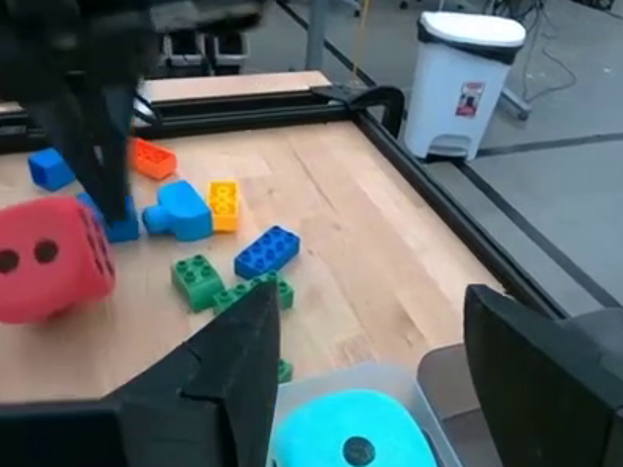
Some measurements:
Operator: Which is farther from the spot the photo was taken from, pixel (319, 285) or pixel (615, 13)?
Robot: pixel (615, 13)
Operator: Where along the depth axis is pixel (338, 3), counting from the camera (feet)?
Robot: approx. 13.2 ft
Operator: Distance of pixel (430, 148) relative to pixel (319, 285) (feet)?
Robot: approx. 6.3 ft
Operator: Estimate depth: pixel (338, 86). Use feet.
Robot: approx. 2.6 ft
Operator: Of pixel (291, 212) and pixel (576, 65), which one is farther from the camera?
Robot: pixel (576, 65)
